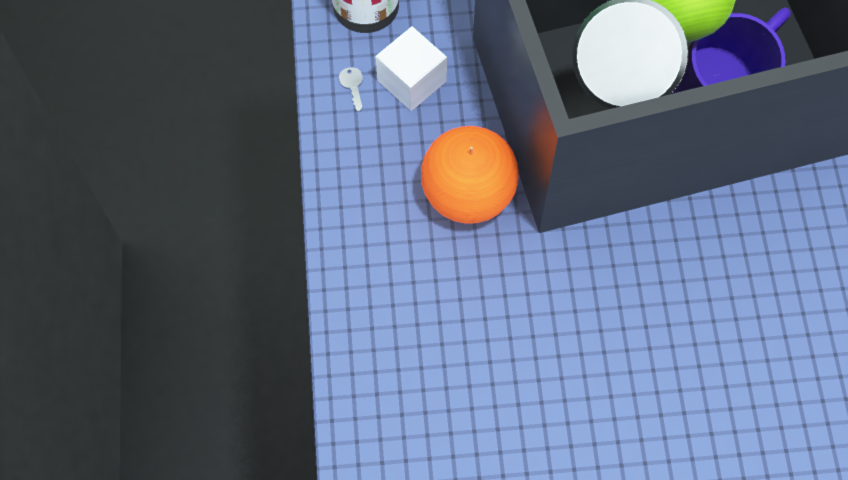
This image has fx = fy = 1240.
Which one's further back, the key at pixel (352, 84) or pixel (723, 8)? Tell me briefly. The key at pixel (352, 84).
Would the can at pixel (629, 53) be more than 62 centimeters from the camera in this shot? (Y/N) Y.
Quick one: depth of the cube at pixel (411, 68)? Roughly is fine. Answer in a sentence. I'd say 106 centimeters.
